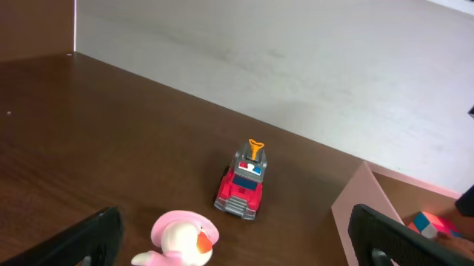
Given the gripper's current pointing direction, how far ahead of the fingertips is the multicoloured puzzle cube @ (428, 224)? A rough figure will do. -> 0.20 m or so.
Given the gripper's current pointing direction, how far ahead of the fingertips is the toy @ (241, 188)? A rough figure will do. -> 0.18 m or so.
Is the multicoloured puzzle cube @ (428, 224) leftward or rightward of the gripper? -> Easy: right.
